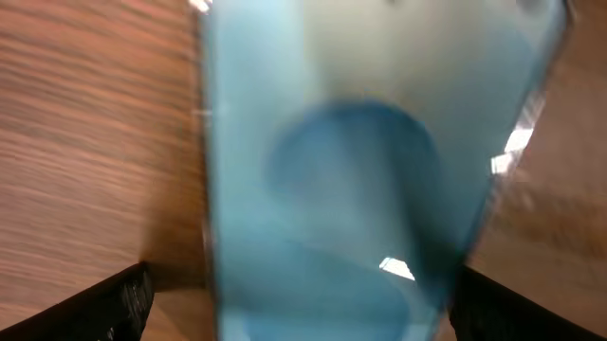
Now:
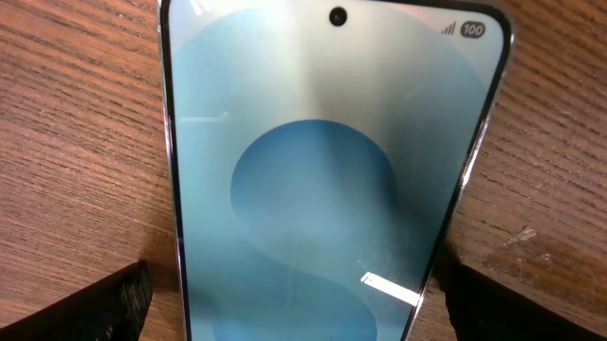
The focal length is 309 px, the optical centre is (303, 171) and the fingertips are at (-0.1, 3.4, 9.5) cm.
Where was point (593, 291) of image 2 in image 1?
[582, 232]
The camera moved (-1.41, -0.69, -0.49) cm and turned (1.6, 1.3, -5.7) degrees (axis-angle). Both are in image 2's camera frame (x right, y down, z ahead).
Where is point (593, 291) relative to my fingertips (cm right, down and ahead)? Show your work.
In image 1: (582, 232)
Lens distortion: small
Without the rotation = (582, 232) rotated by (-1.6, -1.3, 5.7) degrees = (564, 267)
Parallax in x = 564 - 593 = -29 px
Pixels from centre = 564 - 303 = 261 px
Depth = (focal length * move right - pixels from centre * move ahead) / parallax = (309 * (-1.41) - 261 * (-0.49)) / (-29) = (-435.69 - (-127.89)) / (-29) = -307.8 / (-29) = 10.6 cm
Right of the camera ~ 10.1 cm
Down from the camera ~ 4.2 cm
Offset = (right, down, depth) - fingertips = (10.1, 4.2, 10.6) - (-0.1, 3.4, 9.5) = (10.2, 0.8, 1.1) cm
Would the fingertips close on that exact spot? no
